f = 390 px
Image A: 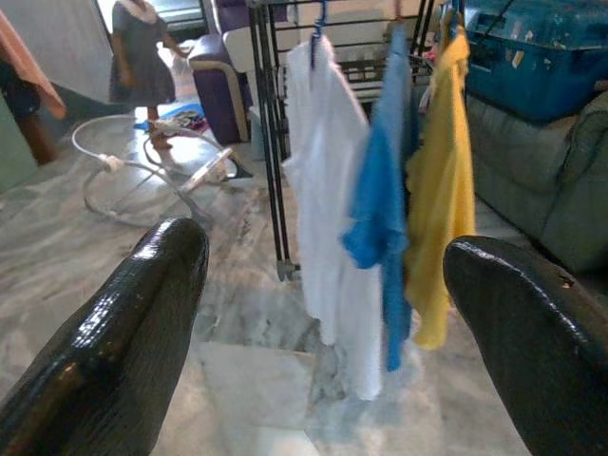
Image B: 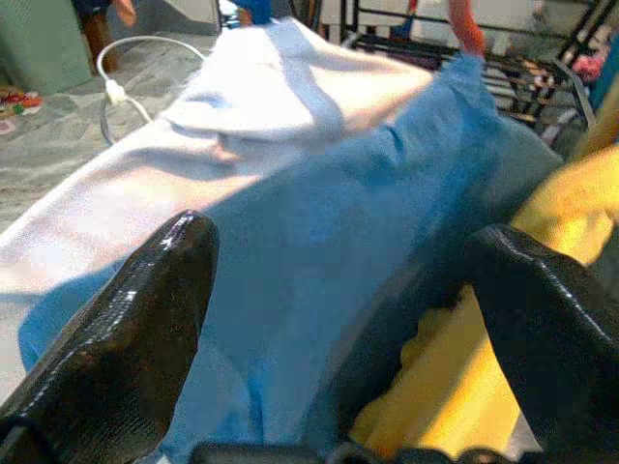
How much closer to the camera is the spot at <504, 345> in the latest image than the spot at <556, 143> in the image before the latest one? 94.2 cm
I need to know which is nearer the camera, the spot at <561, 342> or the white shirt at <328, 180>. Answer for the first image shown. the spot at <561, 342>
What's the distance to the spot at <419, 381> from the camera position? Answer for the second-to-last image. 92.4 cm
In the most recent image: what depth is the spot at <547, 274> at 7.2 cm
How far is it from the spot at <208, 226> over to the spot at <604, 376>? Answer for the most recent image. 7.9 cm
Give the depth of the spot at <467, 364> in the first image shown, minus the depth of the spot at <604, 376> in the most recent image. 89.0 cm
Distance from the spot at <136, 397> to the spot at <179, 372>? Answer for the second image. 1.4 cm
